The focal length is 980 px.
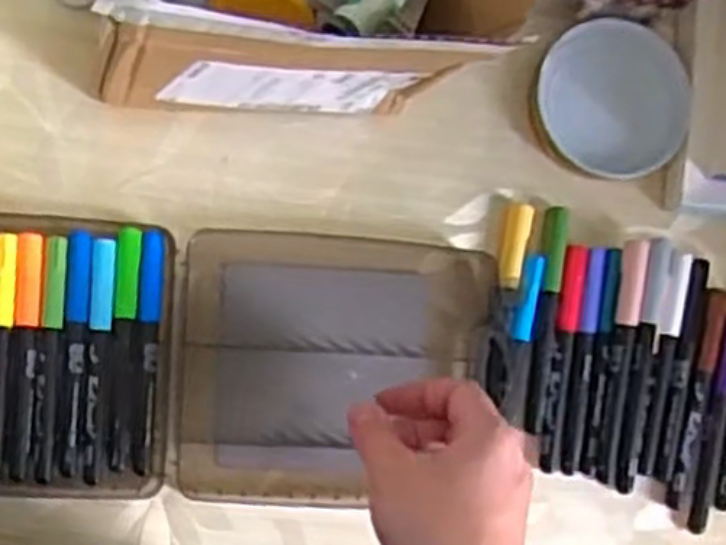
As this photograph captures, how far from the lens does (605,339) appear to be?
60.9 cm

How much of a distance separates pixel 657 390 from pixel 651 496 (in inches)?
2.45

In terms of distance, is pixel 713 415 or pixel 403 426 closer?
pixel 403 426

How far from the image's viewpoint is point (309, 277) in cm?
57.6

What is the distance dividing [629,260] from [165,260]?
0.886 feet

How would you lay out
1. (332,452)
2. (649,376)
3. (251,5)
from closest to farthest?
(251,5) → (332,452) → (649,376)

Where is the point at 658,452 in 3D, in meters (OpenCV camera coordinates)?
(0.168, 0.107, 0.618)

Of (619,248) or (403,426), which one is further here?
(619,248)

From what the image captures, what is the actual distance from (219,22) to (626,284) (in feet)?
1.007

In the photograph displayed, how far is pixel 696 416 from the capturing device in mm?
629

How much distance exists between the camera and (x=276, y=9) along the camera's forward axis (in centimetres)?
50.3

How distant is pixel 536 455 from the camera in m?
0.597

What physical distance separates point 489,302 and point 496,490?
7.01 inches

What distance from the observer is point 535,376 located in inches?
23.69

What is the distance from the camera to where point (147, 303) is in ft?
1.729

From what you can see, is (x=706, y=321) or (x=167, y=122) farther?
(x=706, y=321)

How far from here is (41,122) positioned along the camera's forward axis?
532 millimetres

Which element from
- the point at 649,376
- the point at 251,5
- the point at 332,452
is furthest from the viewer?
the point at 649,376

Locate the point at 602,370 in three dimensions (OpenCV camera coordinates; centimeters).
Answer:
(13.4, 5.8, 60.6)

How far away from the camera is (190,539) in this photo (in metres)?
0.529

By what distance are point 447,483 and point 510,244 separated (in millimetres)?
206

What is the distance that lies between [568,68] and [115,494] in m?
0.373

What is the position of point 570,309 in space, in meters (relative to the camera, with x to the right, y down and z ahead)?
(0.116, 0.023, 0.610)
